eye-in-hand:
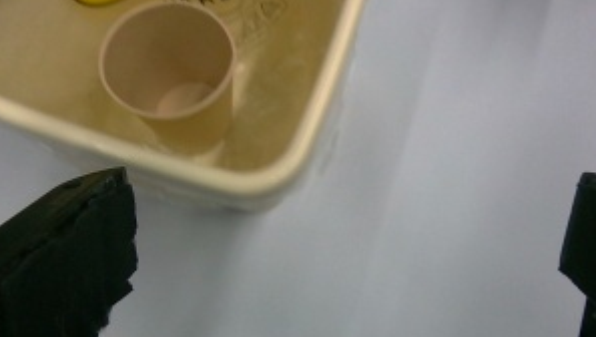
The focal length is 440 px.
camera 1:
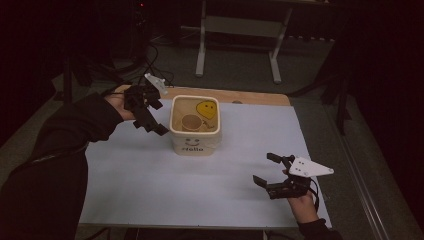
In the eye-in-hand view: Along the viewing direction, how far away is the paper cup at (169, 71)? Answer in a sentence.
The paper cup at (169, 71) sits about 30.0 centimeters away.
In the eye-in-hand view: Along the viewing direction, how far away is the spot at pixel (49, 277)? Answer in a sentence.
I'd estimate 6.6 centimeters.
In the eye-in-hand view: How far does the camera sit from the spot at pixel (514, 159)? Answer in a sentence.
Its depth is about 32.9 centimeters.
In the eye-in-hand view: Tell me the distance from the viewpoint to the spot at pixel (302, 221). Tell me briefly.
About 31.3 centimeters from the camera.
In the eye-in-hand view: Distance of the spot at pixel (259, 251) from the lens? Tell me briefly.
Roughly 30.7 centimeters.
